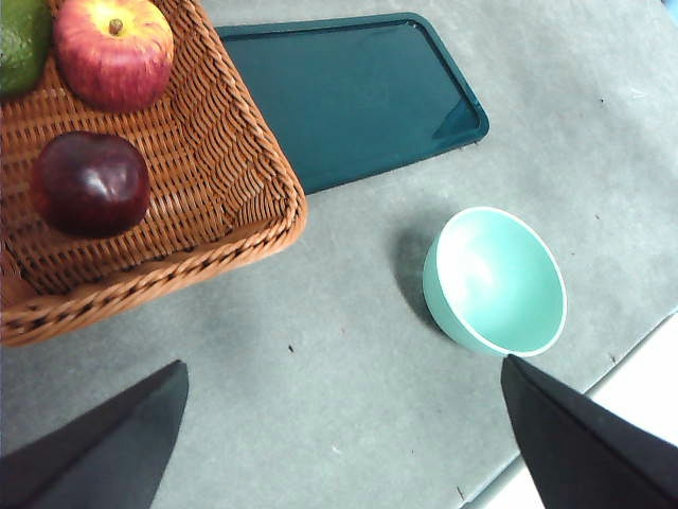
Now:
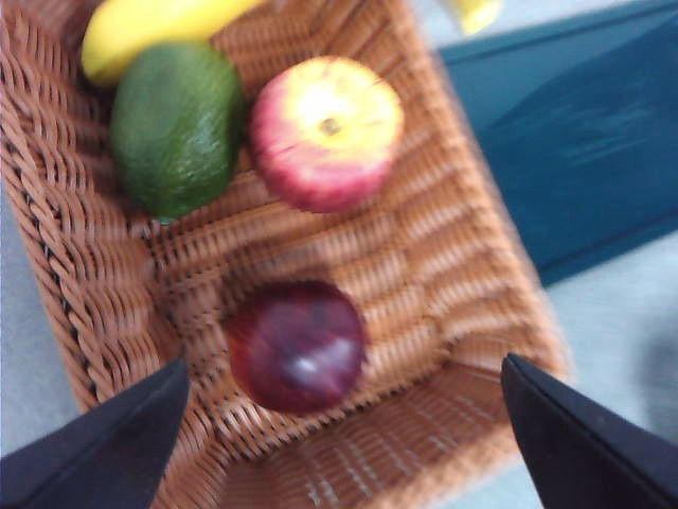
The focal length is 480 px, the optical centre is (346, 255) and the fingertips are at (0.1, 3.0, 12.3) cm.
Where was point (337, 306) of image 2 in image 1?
[122, 142]
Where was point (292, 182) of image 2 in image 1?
[83, 58]
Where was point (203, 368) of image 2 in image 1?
[14, 226]
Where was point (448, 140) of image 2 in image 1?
[217, 52]
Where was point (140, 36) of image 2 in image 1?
out of view
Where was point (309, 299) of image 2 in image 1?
[98, 134]
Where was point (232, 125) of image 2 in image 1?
[40, 30]
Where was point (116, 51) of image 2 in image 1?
out of view
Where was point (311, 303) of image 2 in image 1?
[100, 136]
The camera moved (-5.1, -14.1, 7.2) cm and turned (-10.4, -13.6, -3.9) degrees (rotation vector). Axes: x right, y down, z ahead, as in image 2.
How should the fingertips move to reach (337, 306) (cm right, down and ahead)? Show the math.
In image 1: (122, 142)
Lens distortion: small
Corrected for the turn = (122, 142) rotated by (10.4, 13.6, 3.9) degrees = (251, 46)
Disparity in y = 46 - 306 = -260 px
Pixels from centre = 46 - 255 = -209 px
Depth = (focal length * move down - pixels from centre * move ahead) / disparity = (480 * (-14.1) - (-209) * 7.2) / (-260) = (-6768 - (-1504.8)) / (-260) = -5263.2 / (-260) = 20.2 cm
Right of the camera = (x - centre x) * depth / focal length = (337 - 346) * 20.2 / 480 = -0.4 cm
Down from the camera = (y - centre y) * depth / focal length = (306 - 255) * 20.2 / 480 = 2.1 cm
From the fingertips = (right, down, depth) - fingertips = (-0.4, 2.1, 20.2) - (0.1, 3.0, 12.3) = (-0.5, -0.9, 7.9) cm
Between the fingers? no
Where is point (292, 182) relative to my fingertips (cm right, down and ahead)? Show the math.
In image 1: (83, 58)
Lens distortion: small
Corrected for the turn = (83, 58) rotated by (10.4, 13.6, 3.9) degrees = (216, -42)
Disparity in y = -42 - 182 = -224 px
Pixels from centre = -42 - 255 = -297 px
Depth = (focal length * move down - pixels from centre * move ahead) / disparity = (480 * (-14.1) - (-297) * 7.2) / (-224) = (-6768 - (-2138.4)) / (-224) = -4629.6 / (-224) = 20.7 cm
Right of the camera = (x - centre x) * depth / focal length = (292 - 346) * 20.7 / 480 = -2.3 cm
Down from the camera = (y - centre y) * depth / focal length = (182 - 255) * 20.7 / 480 = -3.1 cm
From the fingertips = (right, down, depth) - fingertips = (-2.3, -3.1, 20.7) - (0.1, 3.0, 12.3) = (-2.4, -6.1, 8.4) cm
Between the fingers? no
